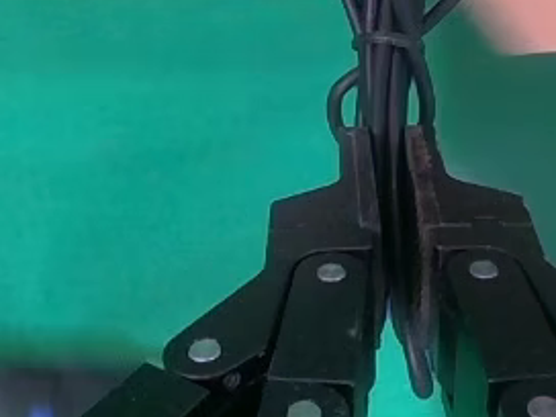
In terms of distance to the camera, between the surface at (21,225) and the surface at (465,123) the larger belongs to the surface at (465,123).
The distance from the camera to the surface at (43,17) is 0.336 m.
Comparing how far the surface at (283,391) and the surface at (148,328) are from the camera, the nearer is the surface at (283,391).
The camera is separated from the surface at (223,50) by 0.371 m.
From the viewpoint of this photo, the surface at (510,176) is 0.444 m away.
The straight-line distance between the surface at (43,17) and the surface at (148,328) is 0.129 m.
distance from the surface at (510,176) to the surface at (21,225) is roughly 0.238 m
